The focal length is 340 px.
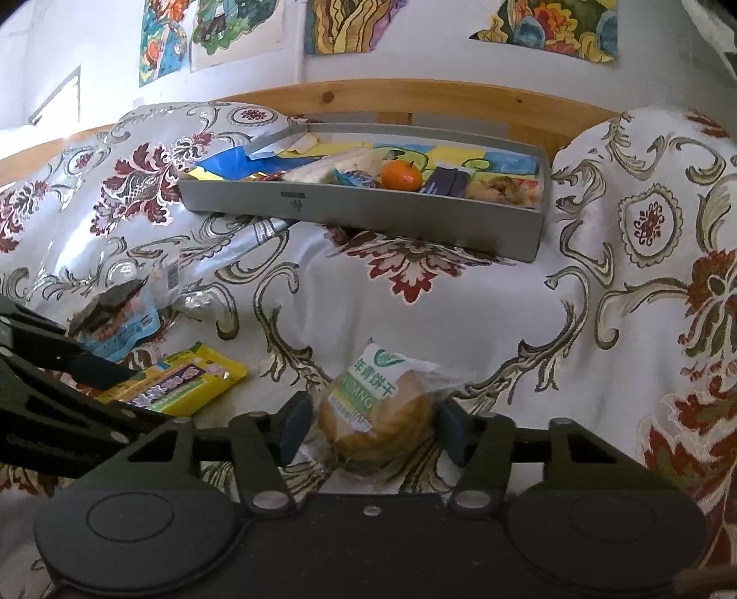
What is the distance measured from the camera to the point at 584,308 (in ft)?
0.531

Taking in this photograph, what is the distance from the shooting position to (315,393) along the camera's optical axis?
178 mm

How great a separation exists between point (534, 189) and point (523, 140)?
18.6 cm

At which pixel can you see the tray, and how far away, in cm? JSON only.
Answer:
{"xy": [369, 212], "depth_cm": 23.5}

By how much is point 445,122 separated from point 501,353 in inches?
15.28

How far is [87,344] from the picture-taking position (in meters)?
0.198

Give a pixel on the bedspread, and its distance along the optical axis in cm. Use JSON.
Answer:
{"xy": [645, 207], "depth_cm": 19.3}

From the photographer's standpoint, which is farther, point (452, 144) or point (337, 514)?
point (452, 144)

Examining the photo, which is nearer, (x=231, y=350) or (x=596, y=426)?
(x=596, y=426)

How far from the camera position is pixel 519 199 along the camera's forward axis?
246 millimetres

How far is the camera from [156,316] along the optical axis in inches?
8.49

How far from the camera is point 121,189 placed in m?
0.317

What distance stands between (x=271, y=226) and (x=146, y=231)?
15.5cm

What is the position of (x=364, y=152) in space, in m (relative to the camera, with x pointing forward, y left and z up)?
(0.323, 0.009, 0.169)

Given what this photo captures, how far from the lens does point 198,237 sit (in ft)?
1.028

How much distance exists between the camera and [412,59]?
0.436 m

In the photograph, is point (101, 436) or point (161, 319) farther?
point (161, 319)

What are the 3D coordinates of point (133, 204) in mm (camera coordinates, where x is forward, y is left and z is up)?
(306, 272, 128)

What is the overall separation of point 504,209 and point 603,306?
84 mm
